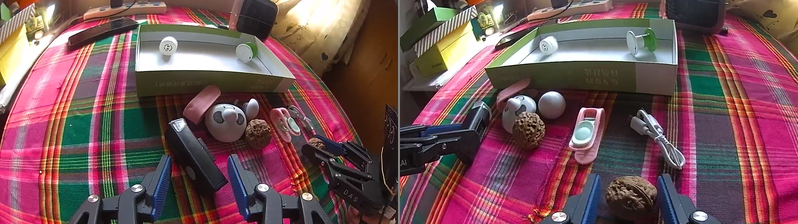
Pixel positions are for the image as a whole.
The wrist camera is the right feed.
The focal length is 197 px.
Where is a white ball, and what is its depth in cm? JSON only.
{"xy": [552, 104], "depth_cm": 16.7}
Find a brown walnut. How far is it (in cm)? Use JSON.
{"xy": [631, 194], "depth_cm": 10.2}
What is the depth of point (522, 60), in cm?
27.7
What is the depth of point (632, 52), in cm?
24.8
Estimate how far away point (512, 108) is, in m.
0.165
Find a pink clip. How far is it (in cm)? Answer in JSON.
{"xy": [585, 135], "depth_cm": 13.3}
